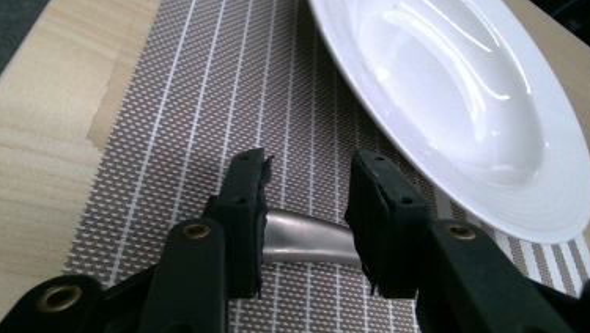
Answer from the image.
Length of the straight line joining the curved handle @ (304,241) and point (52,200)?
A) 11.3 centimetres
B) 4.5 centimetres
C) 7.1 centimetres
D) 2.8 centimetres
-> C)
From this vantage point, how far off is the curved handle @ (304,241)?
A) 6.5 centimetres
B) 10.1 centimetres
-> B)
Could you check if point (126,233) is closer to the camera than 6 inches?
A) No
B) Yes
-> B)
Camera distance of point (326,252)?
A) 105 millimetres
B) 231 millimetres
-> A)
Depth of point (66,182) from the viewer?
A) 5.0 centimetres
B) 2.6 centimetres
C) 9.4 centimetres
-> C)
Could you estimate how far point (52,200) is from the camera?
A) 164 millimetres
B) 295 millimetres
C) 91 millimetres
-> C)
